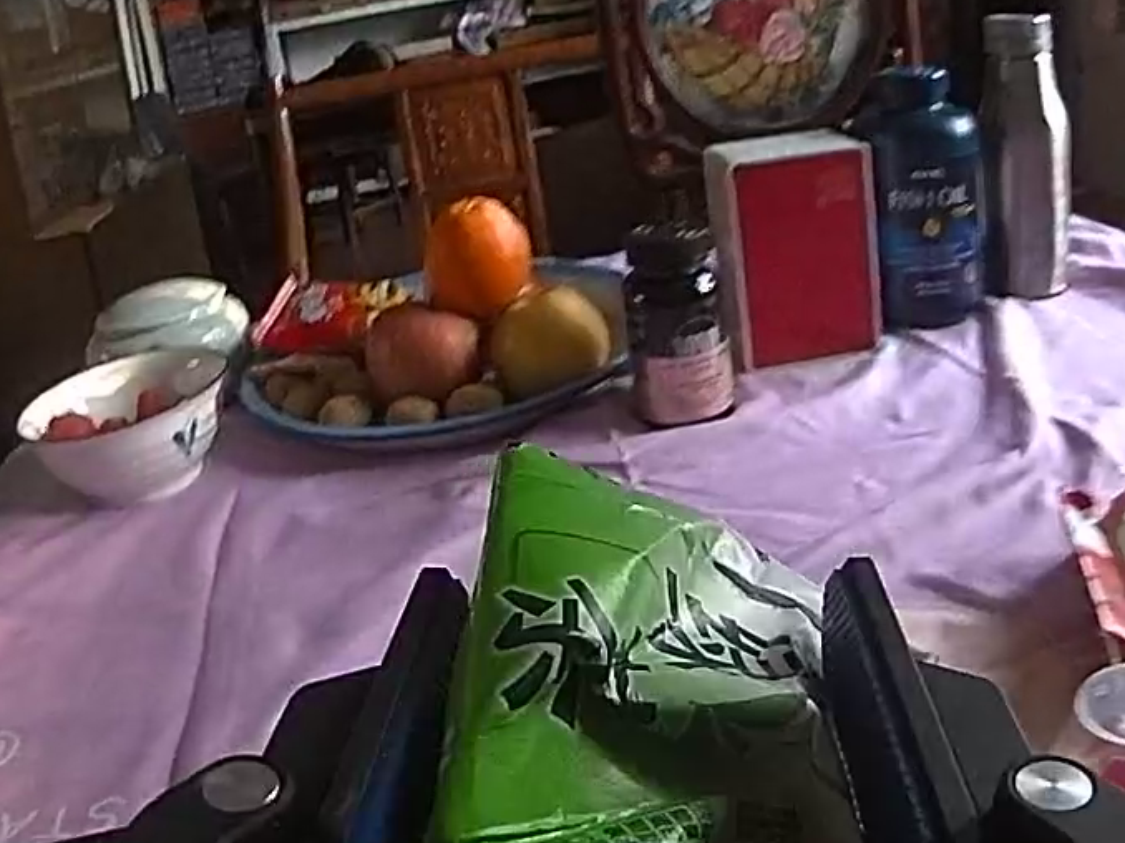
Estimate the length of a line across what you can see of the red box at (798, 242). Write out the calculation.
True span ≈ 14.6 cm
Opposite edges: (782, 134), (816, 356)
Span in pixels = sqrt((816 - 782)^2 + (356 - 134)^2) = 225 px
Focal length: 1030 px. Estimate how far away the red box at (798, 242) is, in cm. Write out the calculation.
Depth = focal length * true span / span in pixels = 1030 * 14.6 / 225 = 66.8 cm
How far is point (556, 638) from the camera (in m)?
0.101
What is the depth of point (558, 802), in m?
0.087
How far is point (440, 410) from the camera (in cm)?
63.4
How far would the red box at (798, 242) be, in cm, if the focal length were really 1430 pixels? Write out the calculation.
Depth = focal length * true span / span in pixels = 1430 * 14.6 / 225 = 92.8 cm
